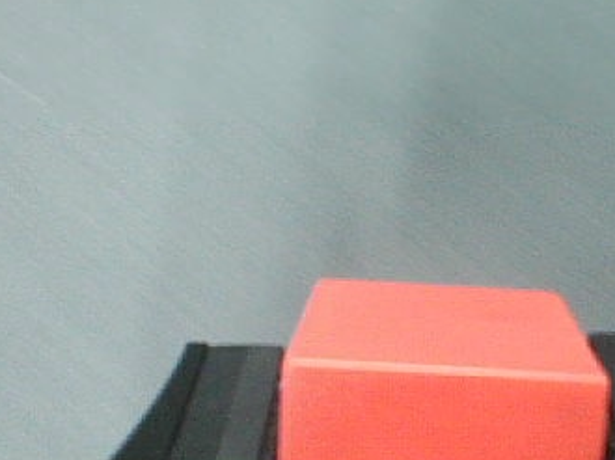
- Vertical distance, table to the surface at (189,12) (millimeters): 0
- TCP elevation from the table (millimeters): 106
